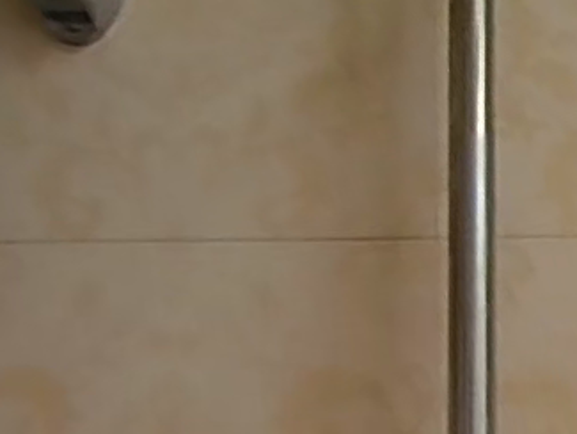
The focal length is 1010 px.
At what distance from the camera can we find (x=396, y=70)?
596 millimetres

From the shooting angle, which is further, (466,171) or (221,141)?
(221,141)

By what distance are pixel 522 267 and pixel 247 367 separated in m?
0.17

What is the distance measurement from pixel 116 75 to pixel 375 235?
0.20m

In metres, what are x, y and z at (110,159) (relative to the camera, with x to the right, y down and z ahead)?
(-0.109, -0.036, 0.628)

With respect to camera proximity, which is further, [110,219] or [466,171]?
[110,219]

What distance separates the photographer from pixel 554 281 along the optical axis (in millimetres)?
554

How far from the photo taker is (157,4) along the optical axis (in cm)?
63.8

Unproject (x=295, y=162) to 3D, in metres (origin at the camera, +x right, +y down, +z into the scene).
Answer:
(0.004, -0.032, 0.603)

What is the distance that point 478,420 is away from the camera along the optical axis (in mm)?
496

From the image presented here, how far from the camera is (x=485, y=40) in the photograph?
20.43 inches

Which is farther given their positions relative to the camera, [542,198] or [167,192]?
[167,192]

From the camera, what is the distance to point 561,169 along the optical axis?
0.56 m

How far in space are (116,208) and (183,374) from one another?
10.8 centimetres

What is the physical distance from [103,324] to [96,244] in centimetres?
4.9

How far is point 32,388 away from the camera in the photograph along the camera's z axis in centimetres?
63.8

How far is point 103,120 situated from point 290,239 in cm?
14.3

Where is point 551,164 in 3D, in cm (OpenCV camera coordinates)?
(14.7, -2.9, 55.7)

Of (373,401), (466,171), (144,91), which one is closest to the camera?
(466,171)

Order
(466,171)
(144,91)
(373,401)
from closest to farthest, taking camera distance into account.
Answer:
(466,171) < (373,401) < (144,91)

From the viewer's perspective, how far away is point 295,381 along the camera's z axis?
0.59 m

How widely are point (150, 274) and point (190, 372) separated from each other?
0.06 meters

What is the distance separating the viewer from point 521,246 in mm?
560
